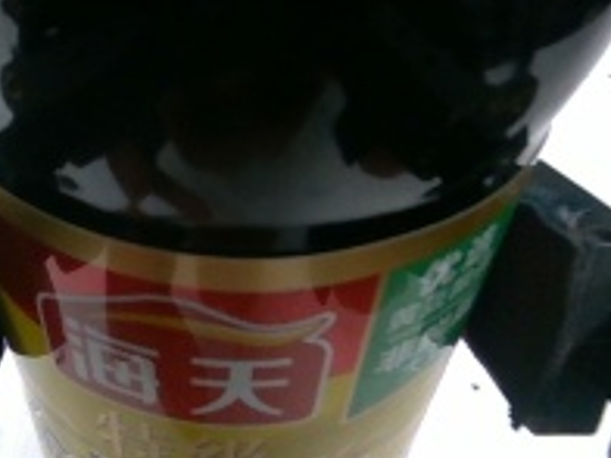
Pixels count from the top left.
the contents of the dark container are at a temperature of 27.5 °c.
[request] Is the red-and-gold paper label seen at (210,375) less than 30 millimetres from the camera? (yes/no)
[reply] No
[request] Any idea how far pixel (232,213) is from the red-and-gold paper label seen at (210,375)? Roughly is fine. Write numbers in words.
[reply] Twenty-two millimetres
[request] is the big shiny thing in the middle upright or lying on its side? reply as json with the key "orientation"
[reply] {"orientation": "upright"}
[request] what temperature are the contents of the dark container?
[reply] the contents are at 27.5 °c.
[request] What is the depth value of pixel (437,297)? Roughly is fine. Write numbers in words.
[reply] Seventy-eight millimetres
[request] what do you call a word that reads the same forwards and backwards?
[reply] a palindrome
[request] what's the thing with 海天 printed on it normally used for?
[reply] it's normally used to store and pour a sauce for seasoning food, most likely soy sauce.
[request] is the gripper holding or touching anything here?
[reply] yes, it seems to have a dark, glossy bottle between its jaws.
